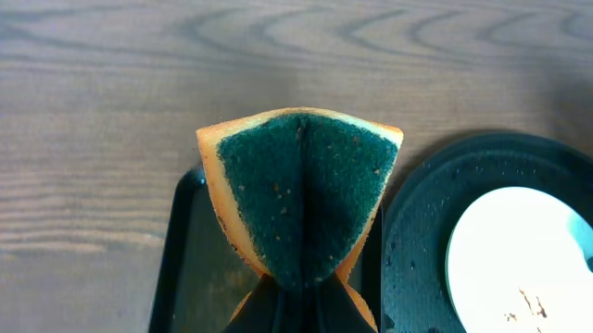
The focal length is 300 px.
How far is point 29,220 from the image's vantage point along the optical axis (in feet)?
0.910

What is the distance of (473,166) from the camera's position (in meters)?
0.342

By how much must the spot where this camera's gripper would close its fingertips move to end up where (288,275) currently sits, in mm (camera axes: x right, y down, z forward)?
(-1, -6, -19)

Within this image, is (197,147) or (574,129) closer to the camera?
(197,147)

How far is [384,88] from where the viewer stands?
36.5cm

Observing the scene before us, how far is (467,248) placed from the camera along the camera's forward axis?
308mm

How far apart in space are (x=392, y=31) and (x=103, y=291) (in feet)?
1.421

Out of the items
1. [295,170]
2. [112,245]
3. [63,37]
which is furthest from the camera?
[63,37]

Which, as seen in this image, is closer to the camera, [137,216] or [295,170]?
[295,170]

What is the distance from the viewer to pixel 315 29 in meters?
0.379

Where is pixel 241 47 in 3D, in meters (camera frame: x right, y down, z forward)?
(-0.068, -0.143, 0.359)

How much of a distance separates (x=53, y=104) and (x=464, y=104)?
1.538 feet

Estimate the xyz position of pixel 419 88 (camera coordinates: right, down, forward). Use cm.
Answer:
(15.0, -9.8, 37.1)

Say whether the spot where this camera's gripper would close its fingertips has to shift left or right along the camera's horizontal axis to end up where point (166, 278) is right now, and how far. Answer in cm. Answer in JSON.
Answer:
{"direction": "left", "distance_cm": 11.2}

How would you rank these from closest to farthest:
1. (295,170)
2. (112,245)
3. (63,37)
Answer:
(295,170), (112,245), (63,37)

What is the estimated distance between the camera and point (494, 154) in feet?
1.147

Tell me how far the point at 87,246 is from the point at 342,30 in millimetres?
369

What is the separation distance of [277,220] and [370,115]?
0.299 meters

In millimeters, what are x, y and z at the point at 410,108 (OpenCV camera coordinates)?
(135, -70, 361)

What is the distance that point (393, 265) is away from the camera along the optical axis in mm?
300

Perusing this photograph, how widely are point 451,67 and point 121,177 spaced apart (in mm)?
408

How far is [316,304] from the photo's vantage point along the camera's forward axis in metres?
0.069

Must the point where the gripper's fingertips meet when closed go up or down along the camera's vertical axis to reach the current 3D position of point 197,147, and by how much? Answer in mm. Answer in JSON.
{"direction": "up", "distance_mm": 54}

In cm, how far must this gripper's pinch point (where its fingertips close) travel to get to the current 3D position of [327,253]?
2.3

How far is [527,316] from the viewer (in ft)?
0.975

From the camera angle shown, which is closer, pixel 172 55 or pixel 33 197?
pixel 33 197

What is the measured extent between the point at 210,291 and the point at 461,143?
0.304 metres
